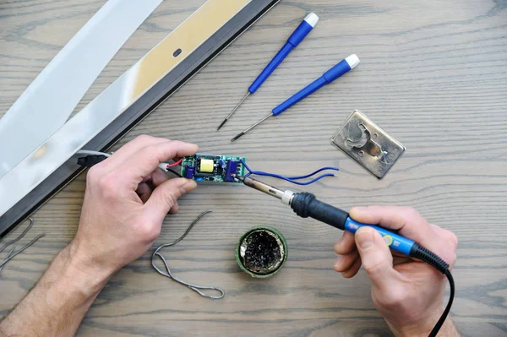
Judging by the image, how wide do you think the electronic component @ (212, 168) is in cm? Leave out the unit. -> 3.2
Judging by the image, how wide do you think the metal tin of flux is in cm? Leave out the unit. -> 6.5
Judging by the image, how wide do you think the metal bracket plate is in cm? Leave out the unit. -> 5.2
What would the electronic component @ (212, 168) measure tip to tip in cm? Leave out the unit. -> 7.7
